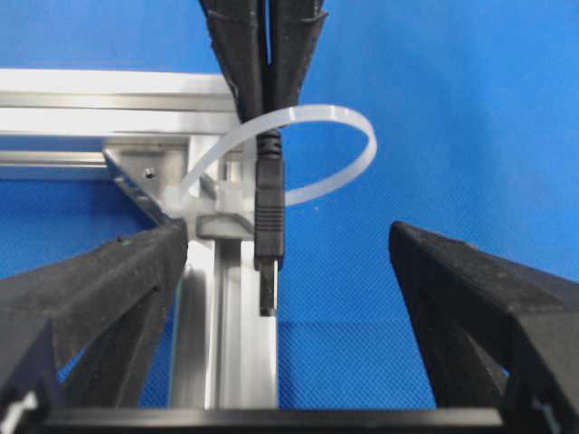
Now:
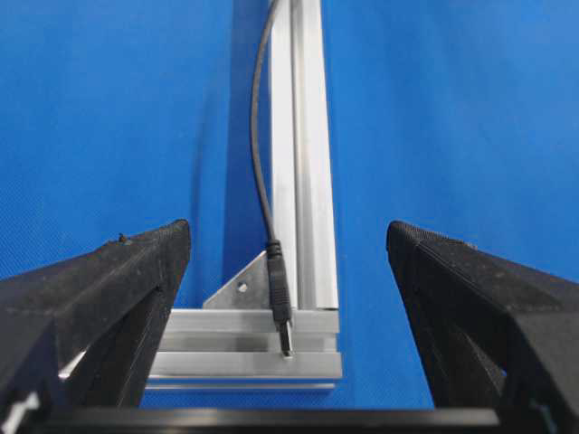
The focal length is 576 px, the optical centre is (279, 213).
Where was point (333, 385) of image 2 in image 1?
out of view
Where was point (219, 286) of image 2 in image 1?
out of view
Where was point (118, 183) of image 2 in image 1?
out of view
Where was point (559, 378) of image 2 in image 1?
on the gripper
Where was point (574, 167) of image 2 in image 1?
out of view
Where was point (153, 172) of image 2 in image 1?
out of view
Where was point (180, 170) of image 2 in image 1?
out of view
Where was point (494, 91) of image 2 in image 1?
out of view
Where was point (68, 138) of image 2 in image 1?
out of view
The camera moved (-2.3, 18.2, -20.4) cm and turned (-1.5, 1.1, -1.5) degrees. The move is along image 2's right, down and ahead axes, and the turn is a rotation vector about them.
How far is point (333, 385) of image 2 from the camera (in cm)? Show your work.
Match in image 1: out of view, so can't triangulate
Depth ~ 26.8 cm
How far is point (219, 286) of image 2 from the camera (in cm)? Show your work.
Match in image 1: out of view, so can't triangulate
Depth ~ 28.7 cm
